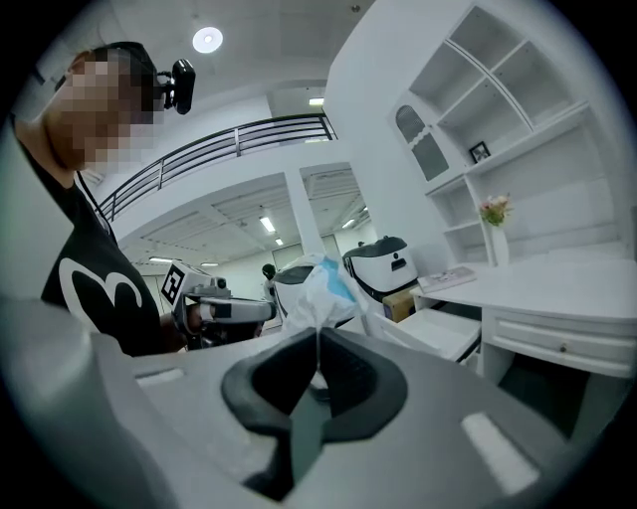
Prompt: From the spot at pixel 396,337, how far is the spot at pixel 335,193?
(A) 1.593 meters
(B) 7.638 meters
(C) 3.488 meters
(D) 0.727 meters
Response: C

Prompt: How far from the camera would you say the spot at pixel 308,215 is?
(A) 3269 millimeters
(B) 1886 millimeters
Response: B

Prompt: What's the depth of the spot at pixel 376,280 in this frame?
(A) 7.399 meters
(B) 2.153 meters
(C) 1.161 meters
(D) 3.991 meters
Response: C

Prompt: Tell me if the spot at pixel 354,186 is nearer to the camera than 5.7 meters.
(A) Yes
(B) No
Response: A

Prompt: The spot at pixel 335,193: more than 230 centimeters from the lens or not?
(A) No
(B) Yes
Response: B

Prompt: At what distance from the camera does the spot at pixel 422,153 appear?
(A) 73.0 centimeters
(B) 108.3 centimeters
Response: A

